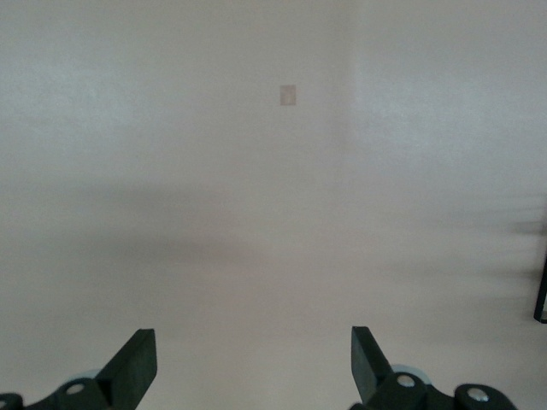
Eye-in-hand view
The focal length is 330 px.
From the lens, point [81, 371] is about 58.3cm away.
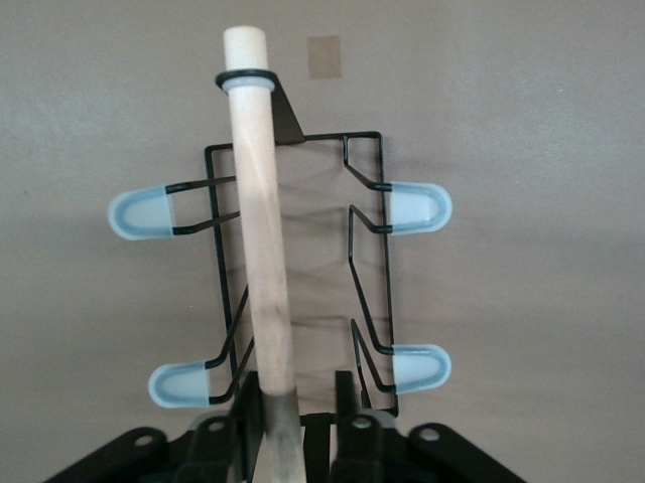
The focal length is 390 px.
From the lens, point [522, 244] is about 30.1cm away.
